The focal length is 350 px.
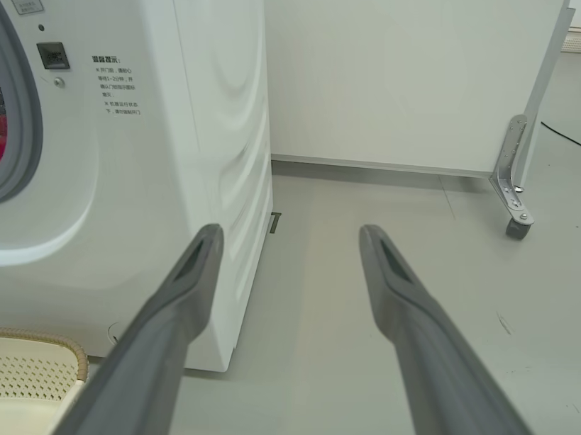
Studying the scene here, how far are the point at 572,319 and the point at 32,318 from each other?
35.03 inches

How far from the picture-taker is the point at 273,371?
54.4 centimetres

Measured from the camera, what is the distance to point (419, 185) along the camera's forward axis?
102.6 cm

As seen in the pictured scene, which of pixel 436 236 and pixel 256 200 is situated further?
pixel 436 236

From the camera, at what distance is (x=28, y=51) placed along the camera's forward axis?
27.6cm

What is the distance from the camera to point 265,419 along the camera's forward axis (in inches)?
18.92

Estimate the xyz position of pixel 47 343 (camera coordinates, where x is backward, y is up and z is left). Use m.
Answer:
(-0.421, -0.161, 0.312)

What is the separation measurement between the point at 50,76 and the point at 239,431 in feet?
1.55

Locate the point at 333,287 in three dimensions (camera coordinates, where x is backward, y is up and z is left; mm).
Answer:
(-696, -140, -85)

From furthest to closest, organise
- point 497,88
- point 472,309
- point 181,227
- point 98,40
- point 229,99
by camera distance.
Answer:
point 497,88, point 472,309, point 229,99, point 181,227, point 98,40

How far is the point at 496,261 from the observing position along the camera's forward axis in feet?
2.48

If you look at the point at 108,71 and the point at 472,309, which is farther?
the point at 472,309

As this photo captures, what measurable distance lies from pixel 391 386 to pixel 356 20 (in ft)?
2.35

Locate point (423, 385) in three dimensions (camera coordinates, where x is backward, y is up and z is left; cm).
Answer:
(-6.9, -3.4, -2.6)

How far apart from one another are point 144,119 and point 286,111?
0.65 m

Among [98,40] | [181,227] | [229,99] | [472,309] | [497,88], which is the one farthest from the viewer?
[497,88]

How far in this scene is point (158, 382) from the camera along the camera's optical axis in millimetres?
63

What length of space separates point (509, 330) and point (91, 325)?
2.214ft

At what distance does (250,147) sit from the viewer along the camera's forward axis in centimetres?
60.2

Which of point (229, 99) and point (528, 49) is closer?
point (229, 99)

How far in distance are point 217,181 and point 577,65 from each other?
109.36 inches

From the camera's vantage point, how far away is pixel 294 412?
1.606 feet

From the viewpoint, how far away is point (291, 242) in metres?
0.81
